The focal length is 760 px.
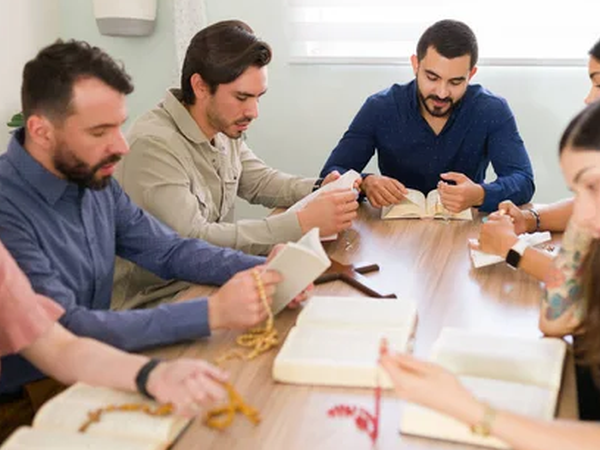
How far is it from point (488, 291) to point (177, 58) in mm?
2390

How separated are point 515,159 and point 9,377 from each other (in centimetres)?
183

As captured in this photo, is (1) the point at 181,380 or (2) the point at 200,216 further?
(2) the point at 200,216

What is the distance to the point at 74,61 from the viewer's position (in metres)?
1.68

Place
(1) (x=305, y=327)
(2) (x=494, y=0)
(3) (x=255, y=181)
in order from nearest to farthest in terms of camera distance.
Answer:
1. (1) (x=305, y=327)
2. (3) (x=255, y=181)
3. (2) (x=494, y=0)

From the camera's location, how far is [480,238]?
6.27ft

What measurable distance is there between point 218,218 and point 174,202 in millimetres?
336

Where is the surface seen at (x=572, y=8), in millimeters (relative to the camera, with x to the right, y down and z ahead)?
(1236, -984, 3368)

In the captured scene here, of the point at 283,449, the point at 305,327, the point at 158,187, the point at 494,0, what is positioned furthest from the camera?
the point at 494,0

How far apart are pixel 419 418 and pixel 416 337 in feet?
1.16

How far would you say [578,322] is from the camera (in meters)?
1.43

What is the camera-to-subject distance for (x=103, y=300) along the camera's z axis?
190 centimetres

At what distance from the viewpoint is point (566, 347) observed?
1.42 metres

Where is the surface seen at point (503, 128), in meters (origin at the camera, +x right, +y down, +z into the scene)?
(0.74, -0.35, 2.74)

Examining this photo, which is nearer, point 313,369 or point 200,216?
point 313,369

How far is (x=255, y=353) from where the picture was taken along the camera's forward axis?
1.44m

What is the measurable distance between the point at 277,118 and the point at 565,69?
1406 millimetres

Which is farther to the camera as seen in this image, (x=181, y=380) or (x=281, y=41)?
(x=281, y=41)

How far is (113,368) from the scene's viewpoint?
1.31 metres

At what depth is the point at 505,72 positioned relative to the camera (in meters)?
3.51

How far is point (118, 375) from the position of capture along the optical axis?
130 cm

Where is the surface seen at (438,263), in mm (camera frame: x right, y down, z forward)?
(352, 99, 1920)

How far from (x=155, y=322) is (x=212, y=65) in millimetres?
1047
